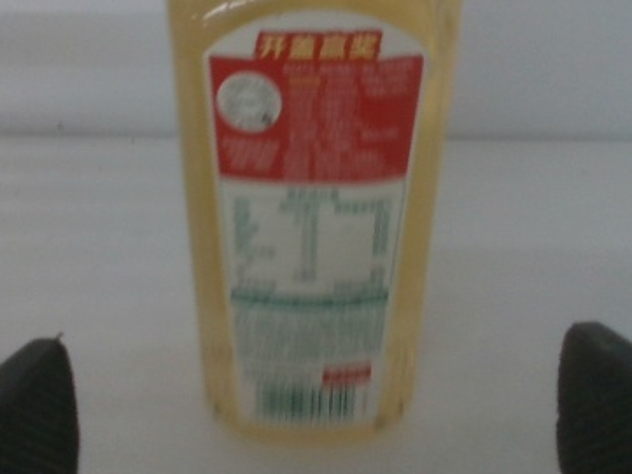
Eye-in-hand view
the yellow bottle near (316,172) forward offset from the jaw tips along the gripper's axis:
53 millimetres
